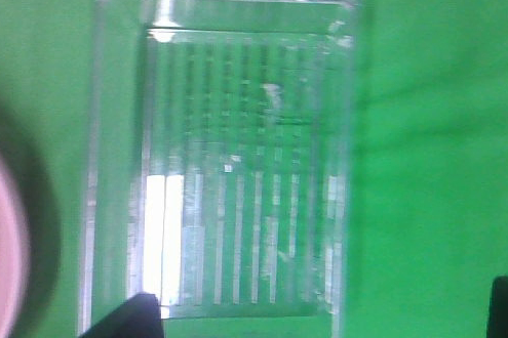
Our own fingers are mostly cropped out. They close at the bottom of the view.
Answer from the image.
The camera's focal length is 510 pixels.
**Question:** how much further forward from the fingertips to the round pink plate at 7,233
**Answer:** about 16.9 centimetres

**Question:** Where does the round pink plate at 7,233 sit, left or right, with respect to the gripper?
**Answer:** left

